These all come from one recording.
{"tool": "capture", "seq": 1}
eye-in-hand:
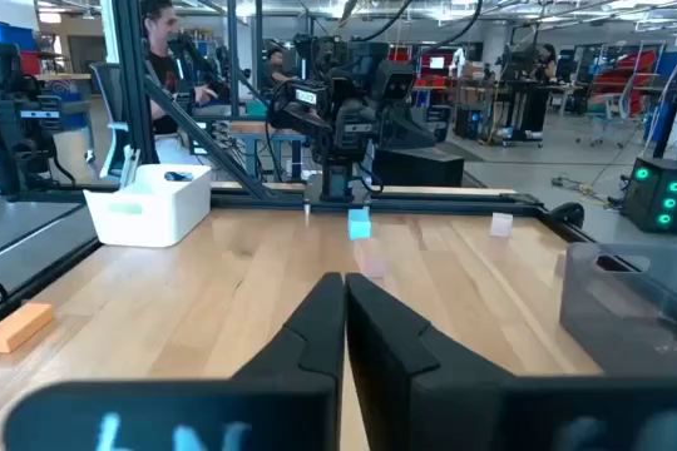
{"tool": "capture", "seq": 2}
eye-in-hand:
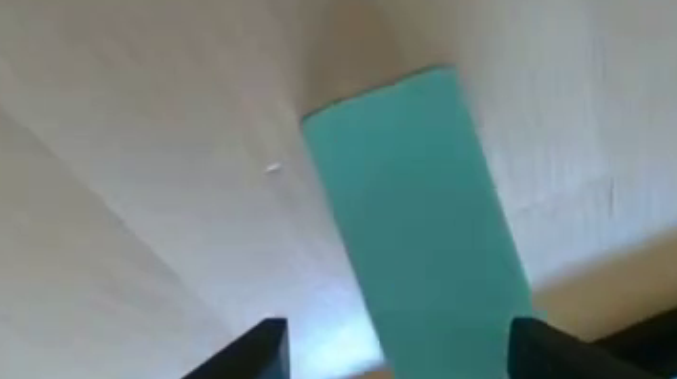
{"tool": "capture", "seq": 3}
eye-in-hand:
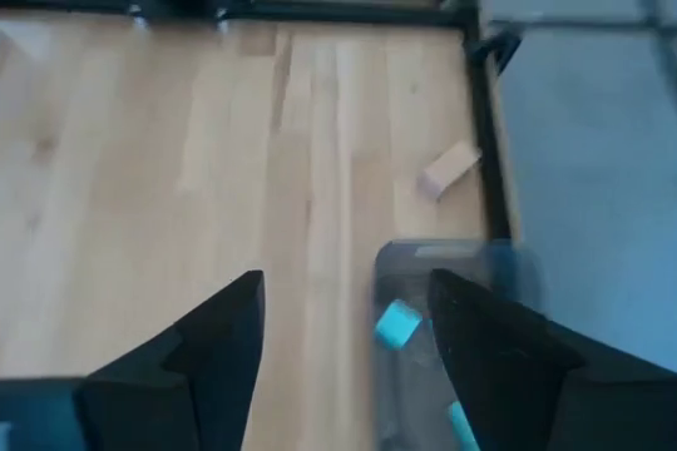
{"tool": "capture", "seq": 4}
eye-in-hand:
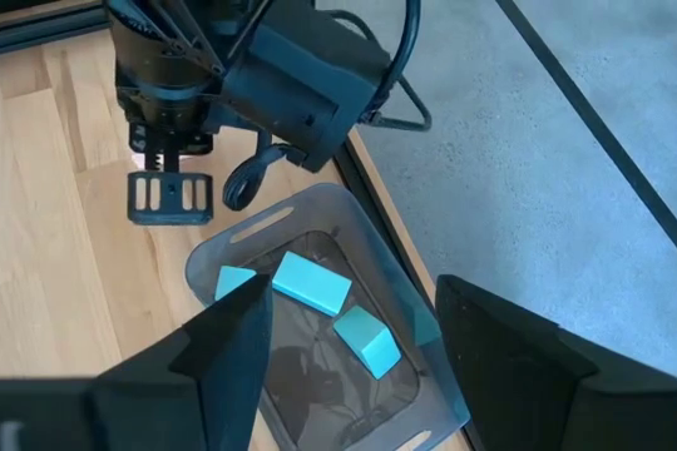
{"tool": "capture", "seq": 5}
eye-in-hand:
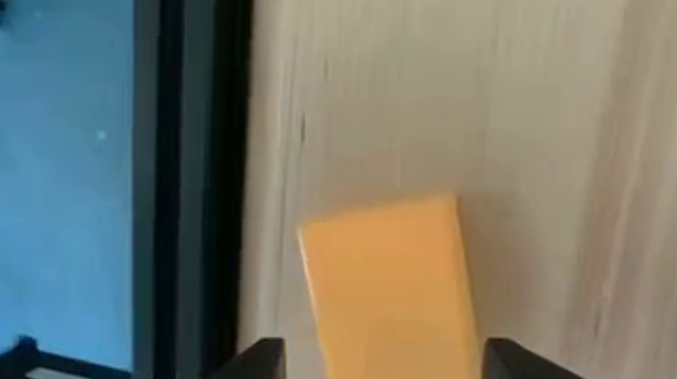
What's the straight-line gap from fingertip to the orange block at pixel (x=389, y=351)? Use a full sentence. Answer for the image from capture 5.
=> The orange block at pixel (x=389, y=351) lies roughly 1 centimetre from the fingertips.
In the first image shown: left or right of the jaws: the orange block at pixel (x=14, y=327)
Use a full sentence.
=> Horizontally, the orange block at pixel (x=14, y=327) is offset from the gripper to the left.
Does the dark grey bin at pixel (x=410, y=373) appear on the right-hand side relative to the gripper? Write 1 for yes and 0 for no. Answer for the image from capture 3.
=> 1
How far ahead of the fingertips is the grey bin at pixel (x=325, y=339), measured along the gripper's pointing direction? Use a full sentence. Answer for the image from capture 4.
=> The axial distance from the jaws to the grey bin at pixel (x=325, y=339) is 21 centimetres.
